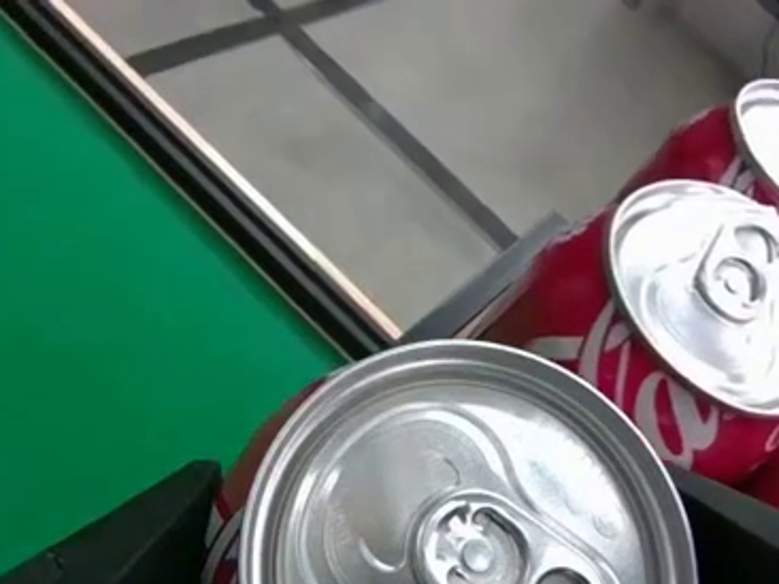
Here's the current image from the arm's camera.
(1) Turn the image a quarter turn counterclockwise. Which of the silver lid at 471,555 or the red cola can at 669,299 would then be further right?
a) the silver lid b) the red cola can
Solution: a
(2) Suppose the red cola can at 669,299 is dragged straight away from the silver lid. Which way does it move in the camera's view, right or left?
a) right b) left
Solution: a
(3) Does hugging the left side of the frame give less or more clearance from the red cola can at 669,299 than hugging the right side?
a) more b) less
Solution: a
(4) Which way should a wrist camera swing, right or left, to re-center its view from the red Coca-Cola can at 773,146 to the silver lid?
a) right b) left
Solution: b
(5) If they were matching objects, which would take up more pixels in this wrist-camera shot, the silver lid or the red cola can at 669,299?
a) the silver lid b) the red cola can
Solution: a
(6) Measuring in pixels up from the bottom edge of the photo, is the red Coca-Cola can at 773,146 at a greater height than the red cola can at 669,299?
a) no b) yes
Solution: b
